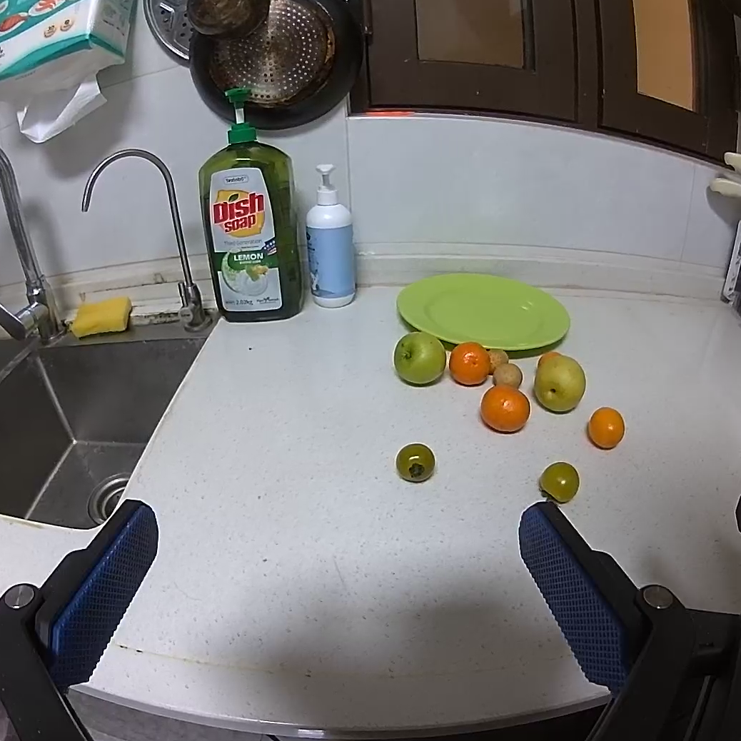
Could you tell me the width of the green apple at [419, 358]? Tell me briefly.
Answer:
It's about 50 mm across.
Okay, the green apple at [419, 358] versus the dish soap bottle at [249, 238]: which one's closer to the camera? Tell me briefly.
Answer:
The green apple.
Which is at less depth: the empty green plate at [483, 313] or the yellow-green pear at [560, 384]? Tell me briefly.
Answer:
The nearer one is the yellow-green pear.
Depth estimate for the white pump bottle at [331, 252], please. Tell me briefly.
Answer:
The white pump bottle at [331, 252] sits about 534 mm away.
Estimate depth: the steel sink at [8, 423]. Tell me briefly.
Answer:
It's 526 mm away.
